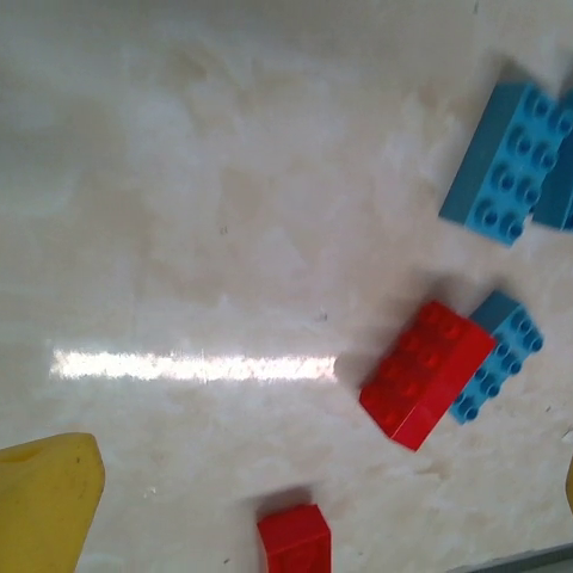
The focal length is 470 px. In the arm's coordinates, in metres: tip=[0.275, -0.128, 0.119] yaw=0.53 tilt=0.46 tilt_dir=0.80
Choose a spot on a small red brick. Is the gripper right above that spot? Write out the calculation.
Small red brick: at (295, 540)
Where the gripper would land: (218, 294)
Gap right in the image ≈ 0.022 m
Gap up in the image ≈ -0.118 m
Image right, in the arm's axes = (cos(yaw), sin(yaw)) = (cos(0.53), sin(0.53)) = (0.863, 0.506)
Image up, in the arm's axes = (-sin(yaw), cos(yaw)) = (-0.506, 0.863)
Move = gap right · image right + gap up · image up = 0.022 · (0.863, 0.506) + (-0.118) · (-0.506, 0.863) = (0.079, -0.091) m
New position = tip + move = (0.275, -0.128) + (0.079, -0.091) = (0.354, -0.219) m
Distance to move = √(0.079² + (-0.091)²) = 0.121 m
Lined up (within 0.02 m)? 0.121 ≥ 0.02, so no
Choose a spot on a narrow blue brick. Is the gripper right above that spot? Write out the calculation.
Narrow blue brick: at (501, 356)
Where the gripper would land: (218, 294)
Gap right in the image ≈ 0.130 m
Gap up in the image ≈ -0.044 m
Image right, in the arm's axes = (cos(yaw), sin(yaw)) = (cos(0.53), sin(0.53)) = (0.863, 0.506)
Image up, in the arm's axes = (-sin(yaw), cos(yaw)) = (-0.506, 0.863)
Move = gap right · image right + gap up · image up = 0.130 · (0.863, 0.506) + (-0.044) · (-0.506, 0.863) = (0.134, 0.028) m
New position = tip + move = (0.275, -0.128) + (0.134, 0.028) = (0.409, -0.100) m
Distance to move = √(0.134² + 0.028²) = 0.137 m
Lined up (within 0.02 m)? 0.137 ≥ 0.02, so no
